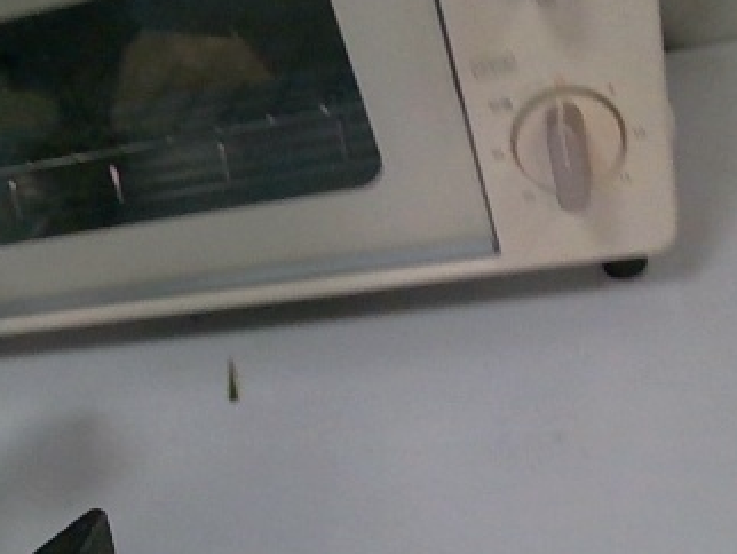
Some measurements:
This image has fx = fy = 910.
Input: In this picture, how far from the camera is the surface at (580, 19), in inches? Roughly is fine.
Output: It's about 11 inches away.
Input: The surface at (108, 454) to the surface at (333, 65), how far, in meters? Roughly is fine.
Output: Just about 0.17 meters.
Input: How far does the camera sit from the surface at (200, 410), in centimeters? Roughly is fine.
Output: Depth: 36 centimeters.
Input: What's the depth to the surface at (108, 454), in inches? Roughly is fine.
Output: I'd estimate 14 inches.
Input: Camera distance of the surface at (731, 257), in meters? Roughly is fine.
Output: Approximately 0.36 meters.
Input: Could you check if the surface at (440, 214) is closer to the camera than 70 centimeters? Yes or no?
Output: Yes.
